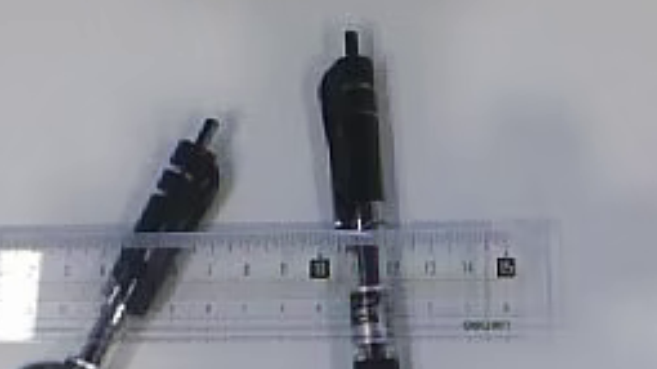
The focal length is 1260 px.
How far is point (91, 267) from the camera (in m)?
0.358
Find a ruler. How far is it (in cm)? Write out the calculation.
Pixel: (465, 279)
Opposite edges: (240, 225), (241, 336)
Apparent size = sqrt((241 - 240)**2 + (336 - 225)**2) = 111 px
Real size ~ 3.1 cm
Distance from the camera = focal length * real size / apparent size = 1260 * 3.1 / 111 = 35.2 cm
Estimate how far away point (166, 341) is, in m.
0.350
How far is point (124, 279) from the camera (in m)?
0.347
